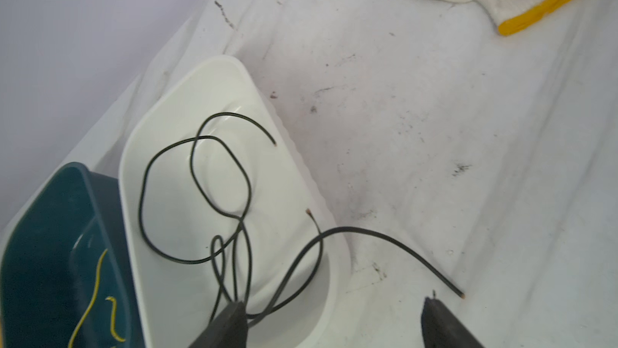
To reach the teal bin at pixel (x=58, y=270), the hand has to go left.
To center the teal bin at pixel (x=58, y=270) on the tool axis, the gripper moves 34.3 cm to the left and 16.9 cm down.
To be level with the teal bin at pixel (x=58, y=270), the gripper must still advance 17.6 cm.
